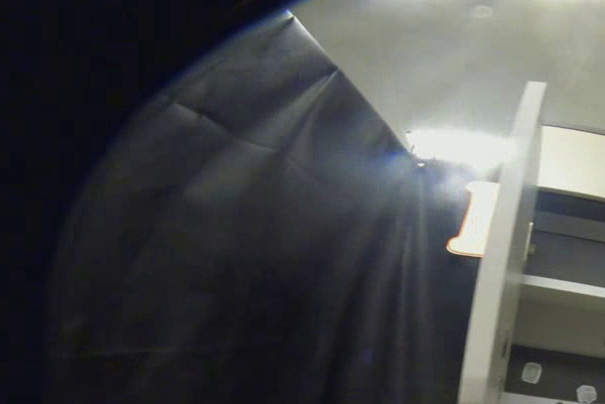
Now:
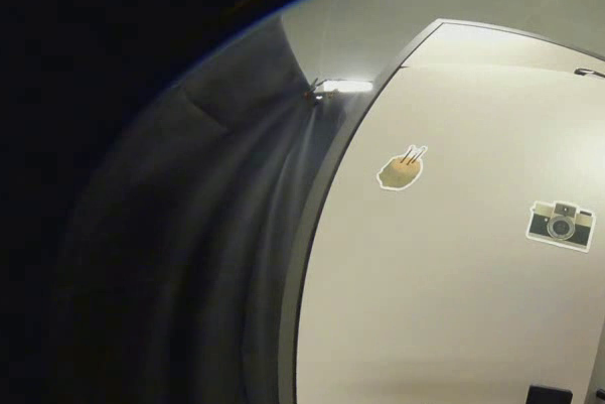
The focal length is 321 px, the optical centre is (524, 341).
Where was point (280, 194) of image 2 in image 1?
[410, 261]
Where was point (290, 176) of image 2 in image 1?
[416, 244]
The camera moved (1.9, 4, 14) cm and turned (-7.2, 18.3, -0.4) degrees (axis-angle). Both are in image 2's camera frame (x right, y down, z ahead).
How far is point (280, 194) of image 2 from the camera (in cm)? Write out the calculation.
In image 1: (410, 261)
Lens distortion: too large to triangulate
Depth by eye ~ 53.0 cm
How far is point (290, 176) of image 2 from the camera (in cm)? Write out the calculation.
In image 1: (416, 244)
Lens distortion: too large to triangulate
Depth by eye ~ 53.4 cm
